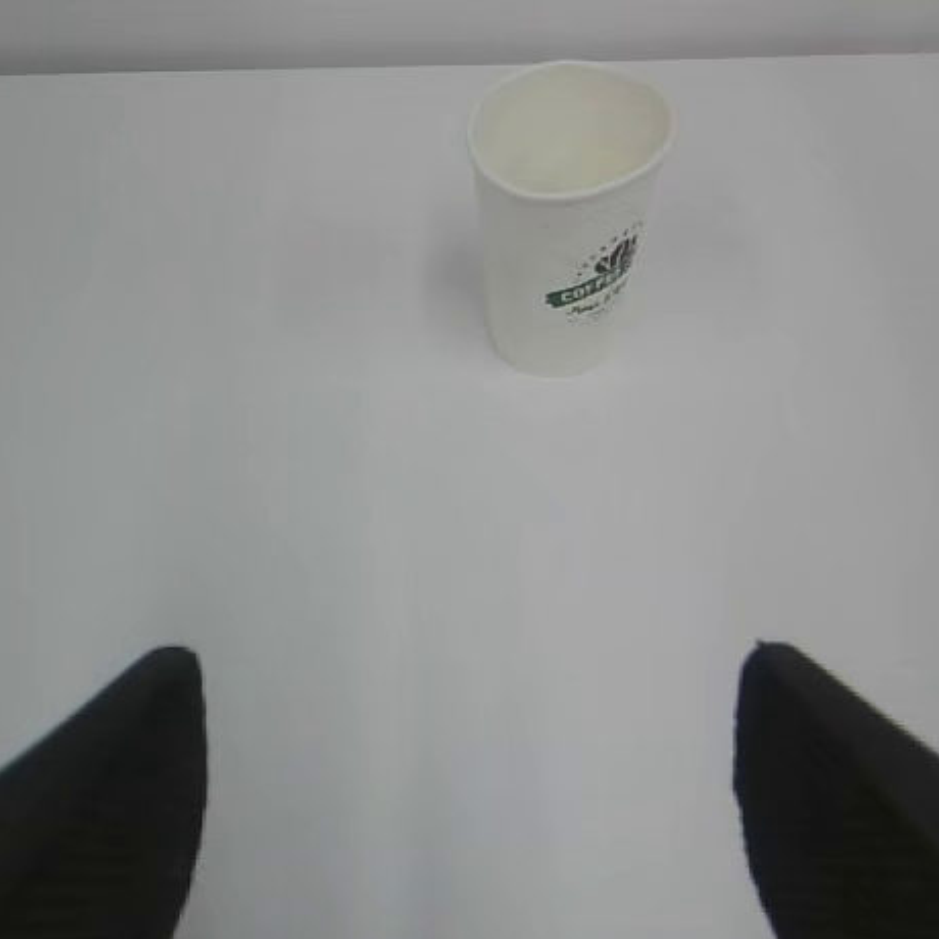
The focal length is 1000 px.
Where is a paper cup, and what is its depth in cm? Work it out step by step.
Location: (570, 133)
Edges: (506, 359), (588, 64)
Apparent size = √((588 − 506)² + (359 − 64)²) = 306 px
True size ≈ 13.1 cm
Distance = focal length × true size / apparent size = 1000 × 13.1 / 306 = 42.8 cm
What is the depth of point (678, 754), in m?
0.357
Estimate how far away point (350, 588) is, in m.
0.401
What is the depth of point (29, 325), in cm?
49.4
